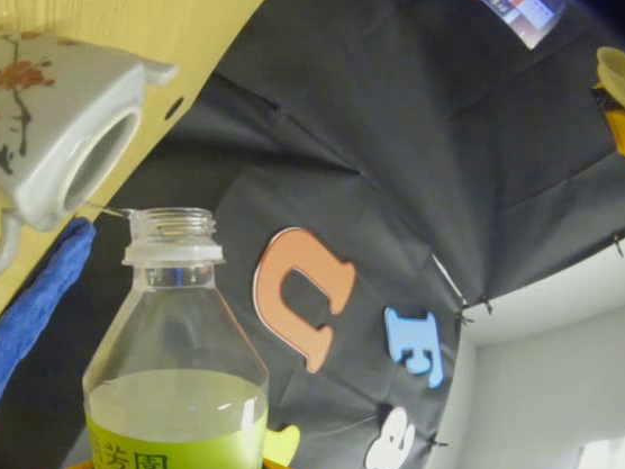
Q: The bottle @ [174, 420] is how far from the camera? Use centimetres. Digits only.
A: 8.2
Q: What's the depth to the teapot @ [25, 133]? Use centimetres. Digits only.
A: 7.0
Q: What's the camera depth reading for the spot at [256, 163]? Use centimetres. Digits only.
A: 93.3
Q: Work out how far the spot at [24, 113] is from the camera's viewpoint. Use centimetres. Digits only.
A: 7.1
